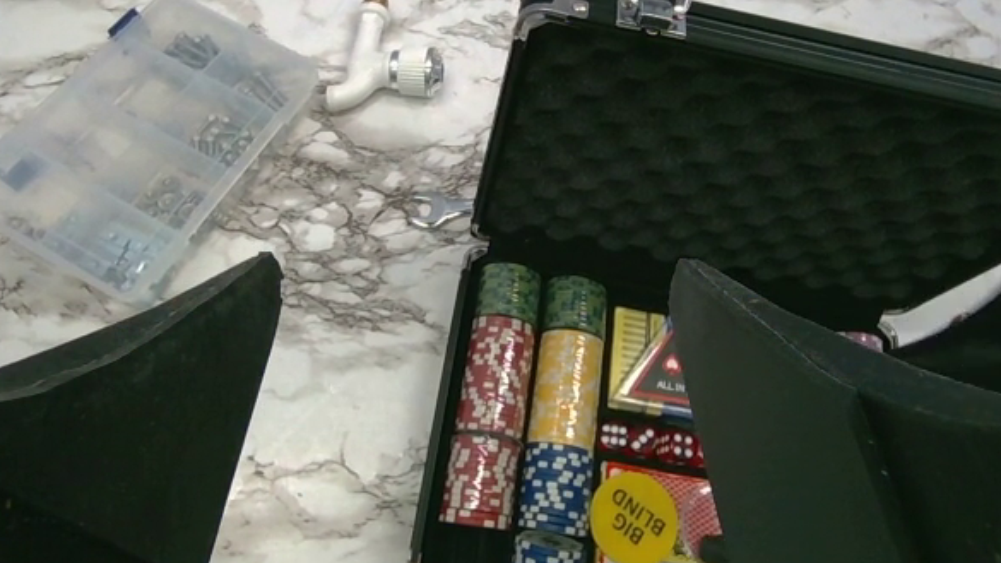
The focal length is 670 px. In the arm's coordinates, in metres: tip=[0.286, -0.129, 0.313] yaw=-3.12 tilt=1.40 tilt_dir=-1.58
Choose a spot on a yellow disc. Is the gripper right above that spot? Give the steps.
Yellow disc: at (632, 514)
Spot straight below the gripper: (417, 466)
Gap right in the image ~ 0.120 m
Gap up in the image ~ -0.028 m
Image right, in the arm's axes = (cos(yaw), sin(yaw)) = (cos(-3.12), sin(-3.12)) = (-1.000, -0.022)
Image up, in the arm's axes = (-sin(yaw), cos(yaw)) = (0.022, -1.000)
Move = gap right * image right + gap up * image up = 0.120 * (-1.000, -0.022) + (-0.028) * (0.022, -1.000) = (-0.121, 0.025) m
Goal = tip + move = (0.286, -0.129) + (-0.121, 0.025) = (0.165, -0.104) m
Distance to move = sqrt((-0.121)**2 + 0.025**2) = 0.124 m
Lined up (within 0.02 m)? 0.124 >= 0.02, so no
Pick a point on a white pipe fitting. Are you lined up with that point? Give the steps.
White pipe fitting: at (408, 72)
Spot straight below the gripper: (417, 466)
Gap right in the image ~ -0.024 m
Gap up in the image ~ 0.269 m
Image right, in the arm's axes = (cos(yaw), sin(yaw)) = (cos(-3.12), sin(-3.12)) = (-1.000, -0.022)
Image up, in the arm's axes = (-sin(yaw), cos(yaw)) = (0.022, -1.000)
Move = gap right * image right + gap up * image up = -0.024 * (-1.000, -0.022) + 0.269 * (0.022, -1.000) = (0.030, -0.268) m
Goal = tip + move = (0.286, -0.129) + (0.030, -0.268) = (0.316, -0.397) m
Distance to move = sqrt(0.030**2 + (-0.268)**2) = 0.270 m
Lined up (within 0.02 m)? 0.270 >= 0.02, so no
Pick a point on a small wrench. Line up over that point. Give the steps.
Small wrench: at (447, 209)
Spot straight below the gripper: (417, 466)
Gap right in the image ~ 0.011 m
Gap up in the image ~ 0.173 m
Image right, in the arm's axes = (cos(yaw), sin(yaw)) = (cos(-3.12), sin(-3.12)) = (-1.000, -0.022)
Image up, in the arm's axes = (-sin(yaw), cos(yaw)) = (0.022, -1.000)
Move = gap right * image right + gap up * image up = 0.011 * (-1.000, -0.022) + 0.173 * (0.022, -1.000) = (-0.007, -0.173) m
Goal = tip + move = (0.286, -0.129) + (-0.007, -0.173) = (0.279, -0.302) m
Distance to move = sqrt((-0.007)**2 + (-0.173)**2) = 0.173 m
Lined up before the move (within 0.02 m)? 0.173 >= 0.02, so no
